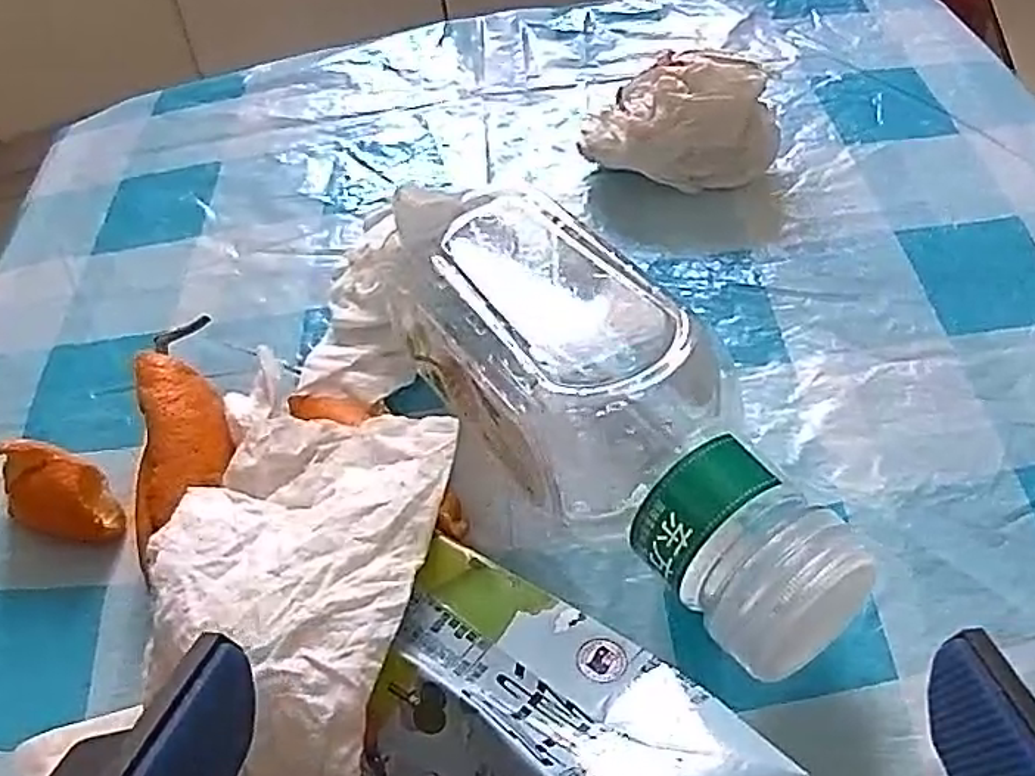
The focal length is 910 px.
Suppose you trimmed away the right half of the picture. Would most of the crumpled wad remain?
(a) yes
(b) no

b

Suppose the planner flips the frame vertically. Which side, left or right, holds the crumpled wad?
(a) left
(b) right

b

